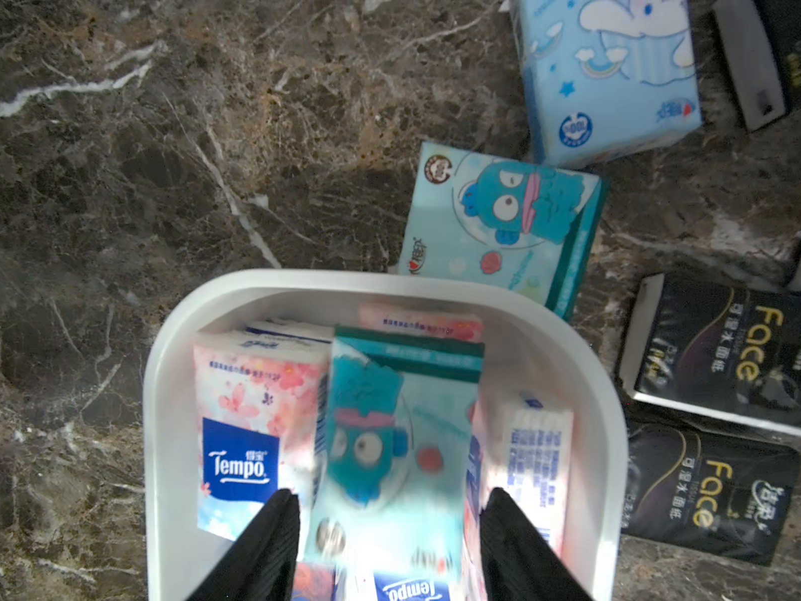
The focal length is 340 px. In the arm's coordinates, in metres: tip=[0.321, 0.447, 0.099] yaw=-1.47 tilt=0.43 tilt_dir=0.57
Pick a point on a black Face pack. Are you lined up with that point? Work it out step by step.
Black Face pack: at (708, 485)
Going straight down, the gripper lands at: (398, 463)
Offset right in the image ≈ 0.120 m
Offset up in the image ≈ -0.018 m
Image right, in the arm's axes = (cos(yaw), sin(yaw)) = (cos(-1.47), sin(-1.47)) = (0.101, -0.995)
Image up, in the arm's axes = (-sin(yaw), cos(yaw)) = (0.995, 0.101)
Move = offset right · image right + offset up · image up = 0.120 · (0.101, -0.995) + (-0.018) · (0.995, 0.101) = (-0.006, -0.121) m
Target = tip + move = (0.321, 0.447) + (-0.006, -0.121) = (0.315, 0.326) m
Length of the move = √((-0.006)² + (-0.121)²) = 0.121 m
Lined up (within 0.02 m)? 0.121 ≥ 0.02, so no
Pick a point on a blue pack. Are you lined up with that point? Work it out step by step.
Blue pack: at (608, 71)
Going straight down, the gripper lands at: (398, 463)
Offset right in the image ≈ 0.070 m
Offset up in the image ≈ 0.128 m
Image right, in the arm's axes = (cos(yaw), sin(yaw)) = (cos(-1.47), sin(-1.47)) = (0.101, -0.995)
Image up, in the arm's axes = (-sin(yaw), cos(yaw)) = (0.995, 0.101)
Move = offset right · image right + offset up · image up = 0.070 · (0.101, -0.995) + 0.128 · (0.995, 0.101) = (0.134, -0.057) m
Target = tip + move = (0.321, 0.447) + (0.134, -0.057) = (0.455, 0.390) m
Length of the move = √(0.134² + (-0.057)²) = 0.146 m
Lined up (within 0.02 m)? 0.146 ≥ 0.02, so no
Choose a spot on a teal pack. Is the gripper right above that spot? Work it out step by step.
Teal pack: at (501, 224)
Going straight down, the gripper lands at: (398, 463)
Offset right in the image ≈ 0.035 m
Offset up in the image ≈ 0.078 m
Image right, in the arm's axes = (cos(yaw), sin(yaw)) = (cos(-1.47), sin(-1.47)) = (0.101, -0.995)
Image up, in the arm's axes = (-sin(yaw), cos(yaw)) = (0.995, 0.101)
Move = offset right · image right + offset up · image up = 0.035 · (0.101, -0.995) + 0.078 · (0.995, 0.101) = (0.081, -0.027) m
Target = tip + move = (0.321, 0.447) + (0.081, -0.027) = (0.402, 0.420) m
Length of the move = √(0.081² + (-0.027)²) = 0.085 m
Lined up (within 0.02 m)? 0.085 ≥ 0.02, so no
